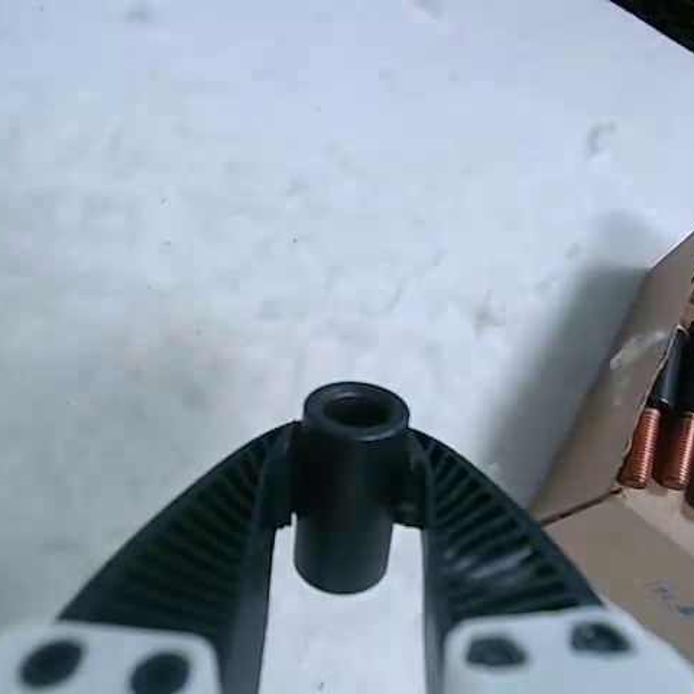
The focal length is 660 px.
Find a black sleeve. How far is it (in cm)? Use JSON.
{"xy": [350, 492], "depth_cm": 12.0}
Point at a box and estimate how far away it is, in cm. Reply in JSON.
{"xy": [596, 447], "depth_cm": 20.9}
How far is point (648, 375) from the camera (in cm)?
20.7
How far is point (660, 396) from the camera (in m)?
0.24
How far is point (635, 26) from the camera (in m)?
0.38
